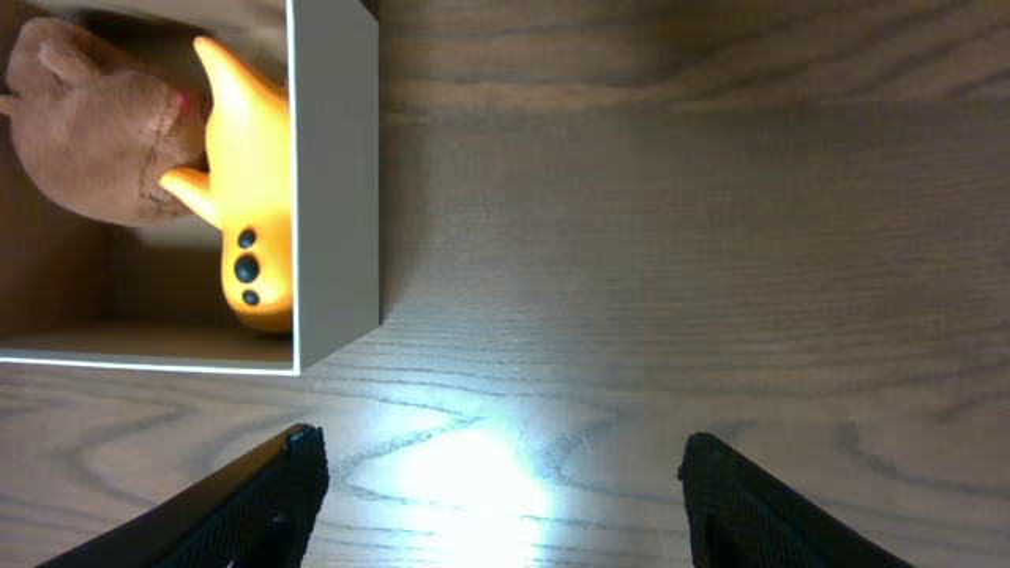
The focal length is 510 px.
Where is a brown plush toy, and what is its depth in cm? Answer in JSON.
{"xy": [106, 119], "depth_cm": 24.0}
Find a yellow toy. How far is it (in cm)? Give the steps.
Position in the image: (240, 198)
Endpoints: (223, 47), (229, 303)
Size in pixels = √((229 − 223)² + (303 − 47)²) = 256 px
Physical size ≈ 12.3 cm
Distance from the camera = focal length × physical size ÷ size in pixels = 510 × 12.3 ÷ 256 = 24.5 cm
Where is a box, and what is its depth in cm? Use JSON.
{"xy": [114, 305], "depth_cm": 33.4}
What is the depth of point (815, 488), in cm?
30.0
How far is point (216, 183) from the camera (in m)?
0.256
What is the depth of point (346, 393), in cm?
32.5
